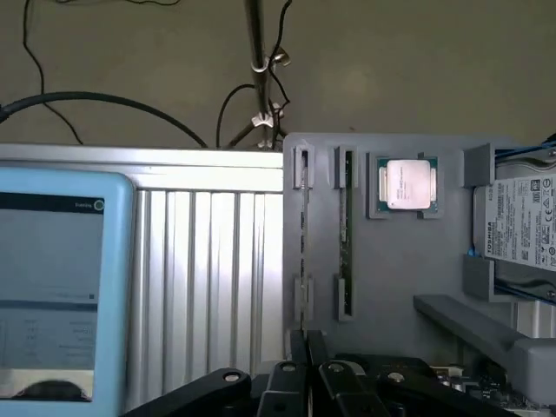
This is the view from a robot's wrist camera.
> Is the grey holder at (391, 261) less than 70 centimetres from the camera? Format: JSON
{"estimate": true}
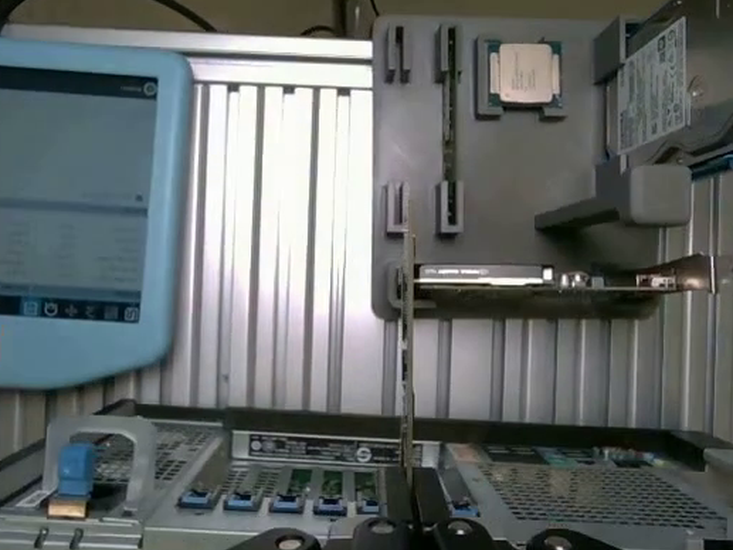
> Is the open computer case at (590, 488) less than 50 centimetres from the camera? Format: JSON
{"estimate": true}
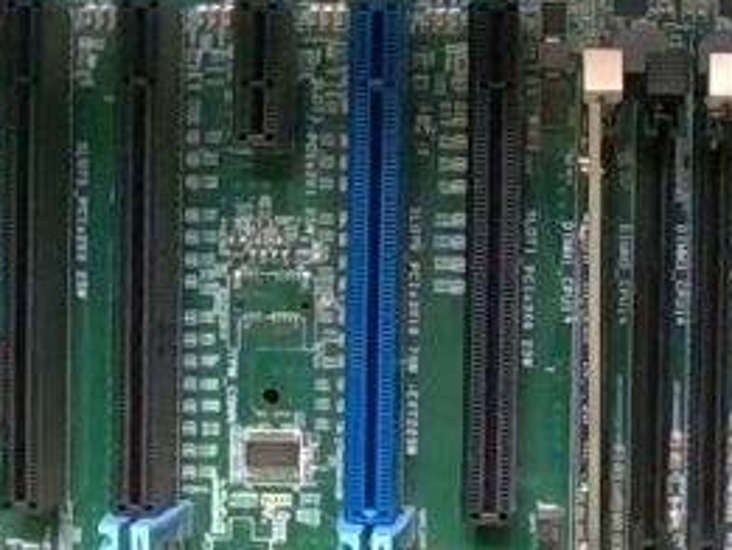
> Is the ram at (593, 383) less than 29 centimetres from the camera? Format: JSON
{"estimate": true}
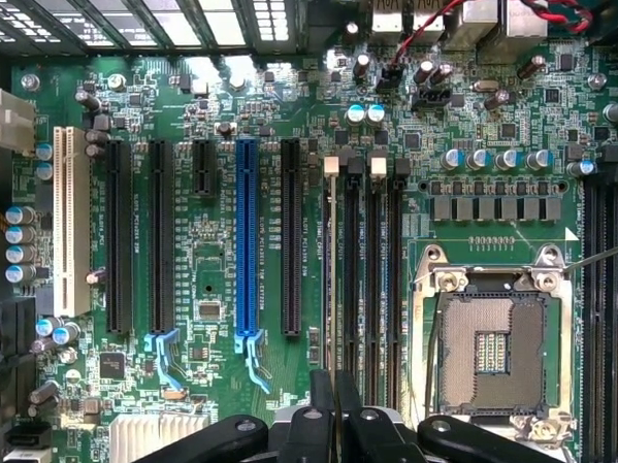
> Is the open CPU socket at (487, 356) less than 30 centimetres from the camera? Format: JSON
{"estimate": true}
